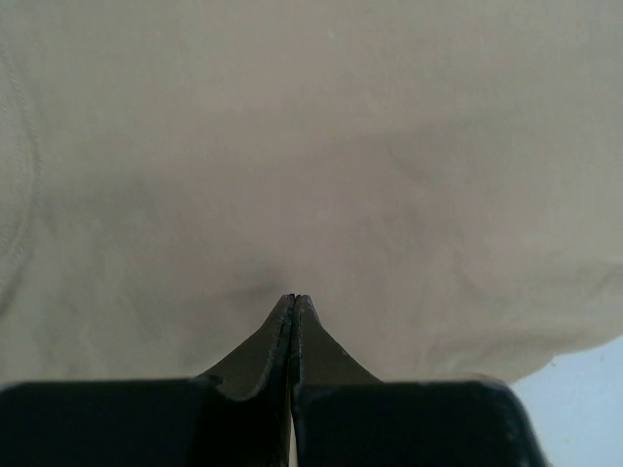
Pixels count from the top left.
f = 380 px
The camera is separated from the spot at pixel (374, 403) by 3.3 centimeters.
The range from the camera to the spot at pixel (19, 129) is 14.0 centimeters.
The spot at pixel (258, 29) has a depth from the camera of 14.9 centimeters.
The depth of the spot at pixel (553, 185) is 18.8 centimeters.
The distance separating the spot at pixel (553, 185) and the spot at pixel (258, 29) is roughly 15.7 centimeters.
In this photo, of the spot at pixel (346, 142) and the spot at pixel (428, 363), the one closer to the camera is the spot at pixel (346, 142).
The estimated depth of the spot at pixel (217, 32) from the camera is 14.6 centimeters.
